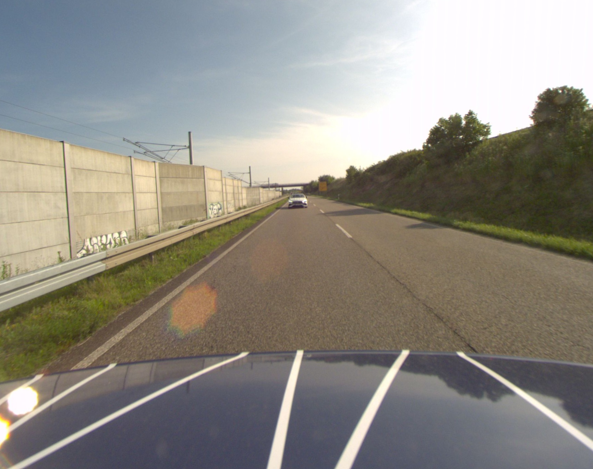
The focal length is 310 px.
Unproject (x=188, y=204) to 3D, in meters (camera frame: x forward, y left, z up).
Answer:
(23.14, 8.05, 2.32)

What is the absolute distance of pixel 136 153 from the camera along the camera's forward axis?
94.6 feet

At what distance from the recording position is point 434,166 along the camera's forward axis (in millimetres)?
26940

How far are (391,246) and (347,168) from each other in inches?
2662

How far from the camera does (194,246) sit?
9256mm

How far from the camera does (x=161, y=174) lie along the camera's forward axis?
20663 millimetres

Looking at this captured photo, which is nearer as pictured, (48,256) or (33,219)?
(33,219)

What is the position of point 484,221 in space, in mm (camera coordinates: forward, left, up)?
(14105, -8527, 618)

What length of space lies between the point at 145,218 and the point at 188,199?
4.74m

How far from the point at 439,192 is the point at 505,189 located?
6933mm

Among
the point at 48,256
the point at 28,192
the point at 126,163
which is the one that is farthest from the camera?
the point at 126,163

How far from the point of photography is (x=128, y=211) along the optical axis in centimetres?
1697

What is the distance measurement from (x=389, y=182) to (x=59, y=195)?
35769 mm

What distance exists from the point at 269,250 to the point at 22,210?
8635mm

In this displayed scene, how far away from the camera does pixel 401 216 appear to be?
57.2ft

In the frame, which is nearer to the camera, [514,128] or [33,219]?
[33,219]

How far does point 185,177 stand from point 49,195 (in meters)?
11.5

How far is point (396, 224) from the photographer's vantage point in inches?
550

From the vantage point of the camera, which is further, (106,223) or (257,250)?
(106,223)

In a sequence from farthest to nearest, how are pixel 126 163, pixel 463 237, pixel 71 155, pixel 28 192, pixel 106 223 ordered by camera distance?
pixel 126 163 → pixel 106 223 → pixel 71 155 → pixel 28 192 → pixel 463 237

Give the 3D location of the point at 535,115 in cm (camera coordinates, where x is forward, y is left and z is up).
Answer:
(1823, -1473, 730)

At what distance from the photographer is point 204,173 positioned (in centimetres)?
2464

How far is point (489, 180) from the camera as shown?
58.7 feet
